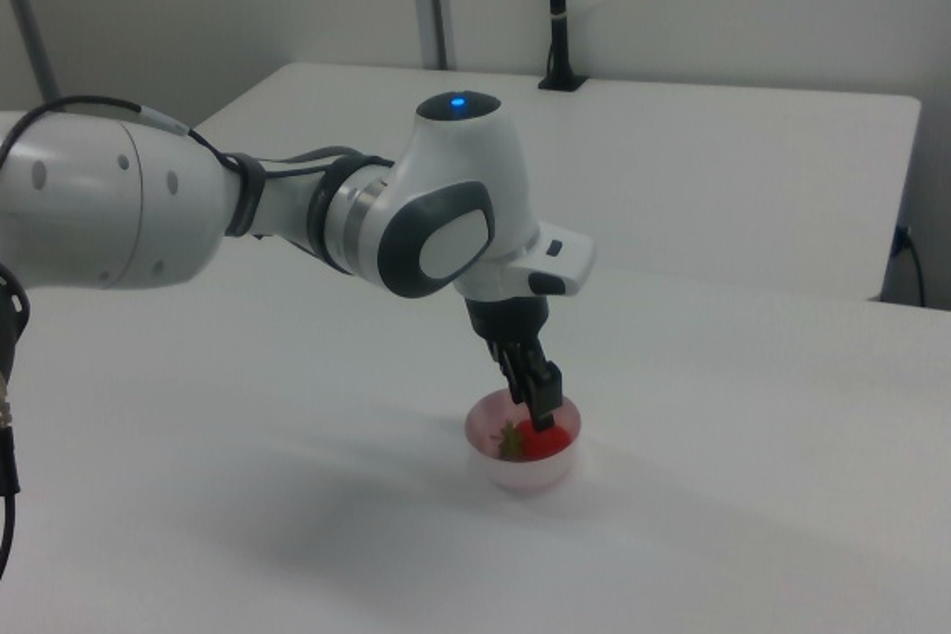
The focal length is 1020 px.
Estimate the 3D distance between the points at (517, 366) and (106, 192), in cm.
47.4
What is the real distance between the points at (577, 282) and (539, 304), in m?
0.069
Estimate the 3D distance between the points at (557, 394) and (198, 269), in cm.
40.3
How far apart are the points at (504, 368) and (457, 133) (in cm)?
30.1
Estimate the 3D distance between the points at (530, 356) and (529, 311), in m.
0.049
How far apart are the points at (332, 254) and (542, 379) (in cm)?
23.0
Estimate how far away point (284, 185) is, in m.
0.834
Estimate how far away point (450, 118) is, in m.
0.800
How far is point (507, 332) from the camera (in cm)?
92.3
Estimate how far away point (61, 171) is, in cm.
58.9
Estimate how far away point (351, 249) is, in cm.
80.9
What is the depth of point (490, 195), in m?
0.829
